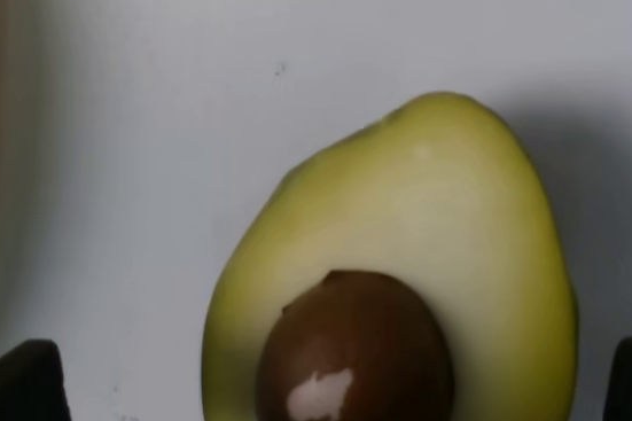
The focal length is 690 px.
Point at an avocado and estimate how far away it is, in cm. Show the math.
Pixel: (400, 298)
Endpoints: (221, 275), (567, 275)
Span in the image = 567 - 221 = 346 px
Physical span ~ 5.6 cm
Distance = focal length * physical span / span in the image = 690 * 5.6 / 346 = 11.2 cm
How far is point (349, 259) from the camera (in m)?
0.110
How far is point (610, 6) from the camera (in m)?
0.122
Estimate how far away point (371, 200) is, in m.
0.108
